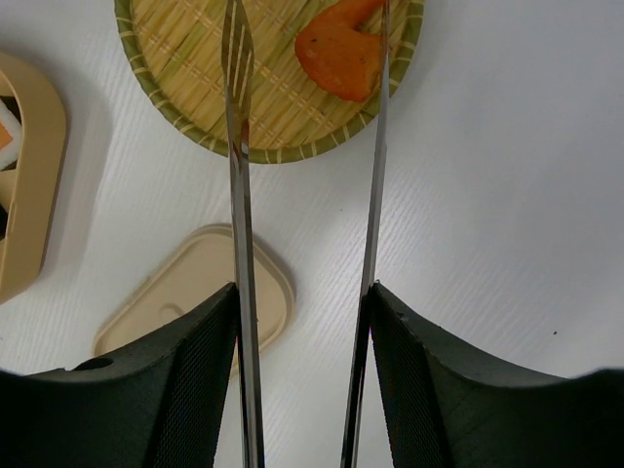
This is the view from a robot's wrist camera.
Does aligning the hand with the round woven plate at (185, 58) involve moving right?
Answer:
No
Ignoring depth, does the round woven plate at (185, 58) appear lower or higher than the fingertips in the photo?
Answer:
Higher
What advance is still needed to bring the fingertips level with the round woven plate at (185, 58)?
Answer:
15.6 centimeters
